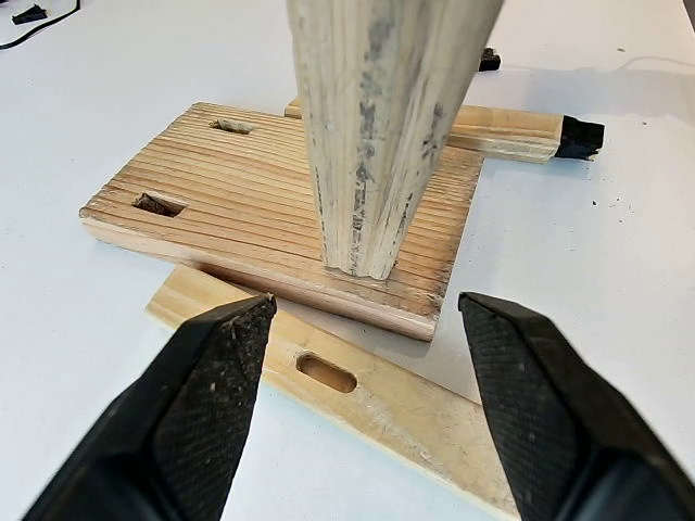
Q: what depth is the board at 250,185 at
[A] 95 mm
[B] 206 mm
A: B
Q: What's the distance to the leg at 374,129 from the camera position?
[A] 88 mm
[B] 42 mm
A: A
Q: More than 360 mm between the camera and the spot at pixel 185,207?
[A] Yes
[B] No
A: B
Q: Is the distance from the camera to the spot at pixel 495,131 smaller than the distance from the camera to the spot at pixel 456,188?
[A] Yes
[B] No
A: B
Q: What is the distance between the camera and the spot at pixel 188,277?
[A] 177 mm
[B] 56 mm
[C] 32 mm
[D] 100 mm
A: A
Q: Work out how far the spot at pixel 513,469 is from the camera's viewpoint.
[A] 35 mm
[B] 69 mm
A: B
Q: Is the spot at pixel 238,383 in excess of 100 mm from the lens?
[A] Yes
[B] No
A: B
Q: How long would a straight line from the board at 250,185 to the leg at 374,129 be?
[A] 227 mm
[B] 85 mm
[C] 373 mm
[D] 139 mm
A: D
